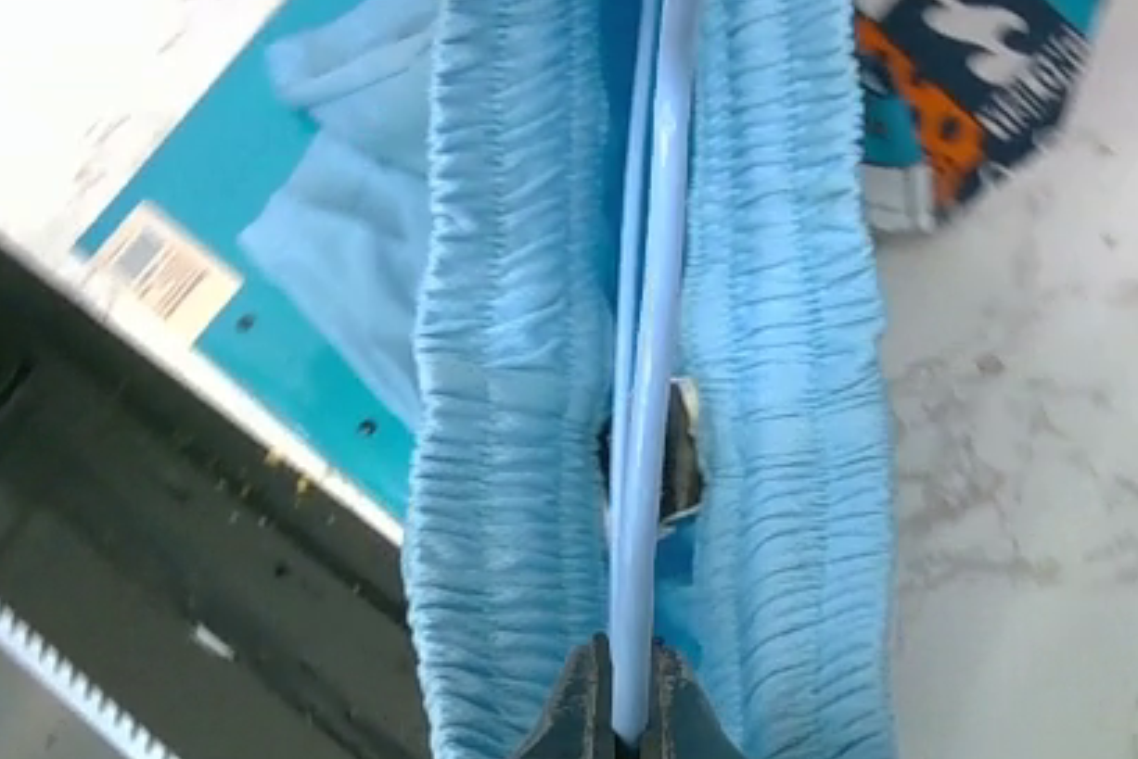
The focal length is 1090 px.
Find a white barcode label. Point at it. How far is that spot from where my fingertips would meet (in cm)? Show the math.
Where the fingertips would meet: pixel (634, 667), depth ≈ 14.9 cm
White barcode label: pixel (157, 268), depth ≈ 54.3 cm
Ahead = object depth - fingertip depth = 54.3 - 14.9 = 39.4 cm
Right of the fingertips ≈ -24.5 cm
Down from the fingertips ≈ -14.5 cm
Straight-line distance = √(ahead² + right² + down²) = √(39.4² + (-24.5)² + (-14.5)²) = 48.6 cm
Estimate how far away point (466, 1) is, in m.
0.214
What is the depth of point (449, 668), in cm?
18.7
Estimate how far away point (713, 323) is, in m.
0.215
